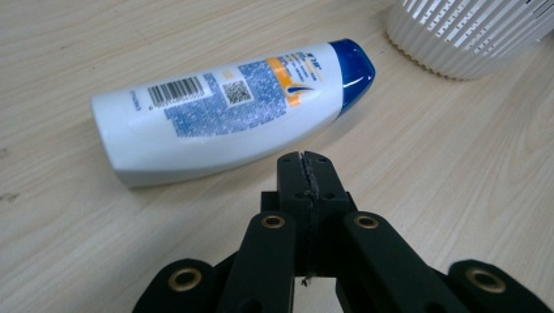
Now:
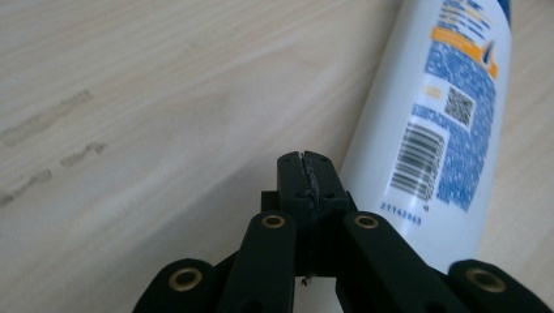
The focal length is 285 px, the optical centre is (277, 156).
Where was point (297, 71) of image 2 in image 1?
hidden
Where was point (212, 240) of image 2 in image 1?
[111, 270]
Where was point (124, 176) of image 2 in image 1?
[34, 220]
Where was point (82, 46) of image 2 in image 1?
[5, 110]
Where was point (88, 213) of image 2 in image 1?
out of view
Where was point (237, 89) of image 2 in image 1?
hidden
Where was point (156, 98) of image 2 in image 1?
[70, 152]
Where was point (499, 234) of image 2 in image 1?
hidden
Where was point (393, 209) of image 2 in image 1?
hidden
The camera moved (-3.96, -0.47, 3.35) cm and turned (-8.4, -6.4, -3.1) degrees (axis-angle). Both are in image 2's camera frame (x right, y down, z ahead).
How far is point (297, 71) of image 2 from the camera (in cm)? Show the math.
In image 1: hidden, so can't triangulate
Depth ≈ 14.7 cm
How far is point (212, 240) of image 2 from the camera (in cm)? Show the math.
In image 1: (111, 270)
Lens distortion: small
Without the rotation = (111, 270) rotated by (8.4, 6.4, 3.1) degrees = (153, 212)
Disparity in x = 153 − 212 = -59 px
Pixels from centre = 153 − 277 = -124 px
Depth = (focal length × move right − pixels from centre × move ahead) ÷ disparity = (285 × (-3.96) − (-124) × 3.35) ÷ (-59) = (-1128.6 − (-415.4)) ÷ (-59) = -713.2 ÷ (-59) = 12.1 cm
